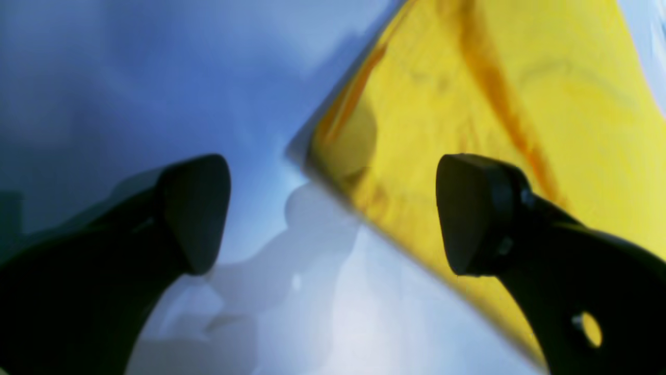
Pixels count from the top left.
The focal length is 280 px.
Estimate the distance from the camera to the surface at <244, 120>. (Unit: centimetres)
Maybe 12.3 centimetres.
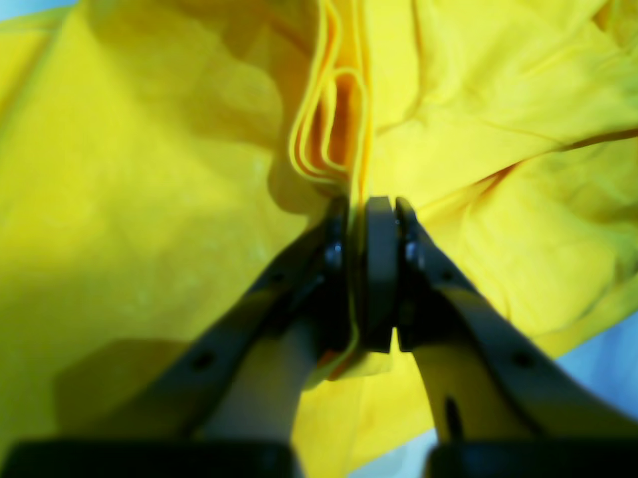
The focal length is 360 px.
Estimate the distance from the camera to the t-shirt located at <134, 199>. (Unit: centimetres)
Maybe 14.7 centimetres.
